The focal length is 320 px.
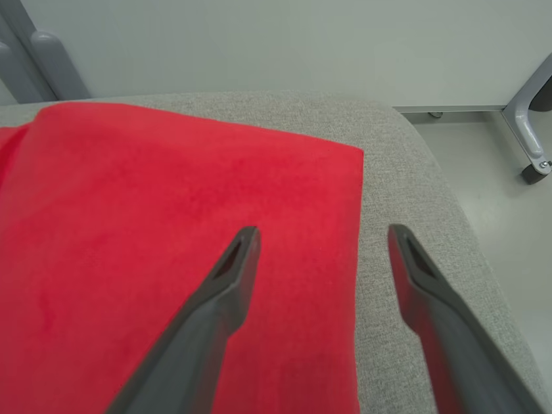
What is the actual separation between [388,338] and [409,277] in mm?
114

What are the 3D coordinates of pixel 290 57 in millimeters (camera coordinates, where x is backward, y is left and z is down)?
(-556, -27, -256)

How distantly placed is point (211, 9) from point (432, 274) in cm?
51.1

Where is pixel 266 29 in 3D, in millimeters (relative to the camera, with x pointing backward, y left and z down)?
(-509, 14, -276)

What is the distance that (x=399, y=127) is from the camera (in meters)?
0.27

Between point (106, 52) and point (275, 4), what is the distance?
0.27m

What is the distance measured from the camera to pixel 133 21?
0.48 metres

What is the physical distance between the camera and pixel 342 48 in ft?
1.80

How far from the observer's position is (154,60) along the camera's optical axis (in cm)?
53.8

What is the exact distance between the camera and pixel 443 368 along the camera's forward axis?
2.53 inches

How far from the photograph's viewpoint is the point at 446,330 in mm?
67

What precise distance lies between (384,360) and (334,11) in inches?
19.62

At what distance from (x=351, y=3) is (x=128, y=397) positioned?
0.56 metres

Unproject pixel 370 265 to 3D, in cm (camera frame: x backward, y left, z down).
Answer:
(-19.6, -5.8, 3.6)

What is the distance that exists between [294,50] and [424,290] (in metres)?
0.55

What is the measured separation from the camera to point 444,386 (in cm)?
6.3

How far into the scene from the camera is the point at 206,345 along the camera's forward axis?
0.231 feet

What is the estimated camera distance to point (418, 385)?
0.17m
